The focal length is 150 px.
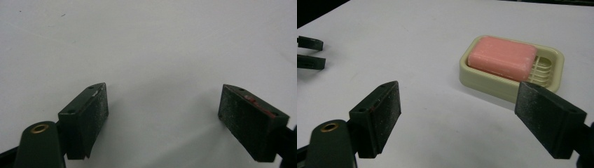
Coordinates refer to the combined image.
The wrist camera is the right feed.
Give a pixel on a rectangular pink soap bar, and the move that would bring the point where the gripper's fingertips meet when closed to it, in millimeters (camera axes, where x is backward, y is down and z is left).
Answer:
[501,59], offset (-73, -37, -60)

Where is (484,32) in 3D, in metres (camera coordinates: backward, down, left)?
(-0.301, -0.102, -0.077)

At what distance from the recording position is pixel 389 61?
0.935 ft

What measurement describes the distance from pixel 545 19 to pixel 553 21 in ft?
0.049

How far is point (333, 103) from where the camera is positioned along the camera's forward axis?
23.8 centimetres

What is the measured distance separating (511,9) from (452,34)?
0.509ft

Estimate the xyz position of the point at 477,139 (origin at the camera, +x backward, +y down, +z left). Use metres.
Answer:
(-0.173, 0.064, -0.037)

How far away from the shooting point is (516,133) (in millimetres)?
172

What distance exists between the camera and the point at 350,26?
0.401 metres

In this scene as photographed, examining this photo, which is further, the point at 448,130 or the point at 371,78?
the point at 371,78

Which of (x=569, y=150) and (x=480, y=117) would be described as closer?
(x=569, y=150)

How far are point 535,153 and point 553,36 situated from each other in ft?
0.706

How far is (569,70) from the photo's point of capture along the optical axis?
217 millimetres

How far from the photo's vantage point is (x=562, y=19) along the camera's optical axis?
0.297 metres

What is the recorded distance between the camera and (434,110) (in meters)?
0.205

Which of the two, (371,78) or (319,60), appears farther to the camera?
(319,60)

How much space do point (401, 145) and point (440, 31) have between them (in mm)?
237

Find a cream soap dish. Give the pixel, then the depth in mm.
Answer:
(552,58), 202 mm

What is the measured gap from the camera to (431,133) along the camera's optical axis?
18.5cm
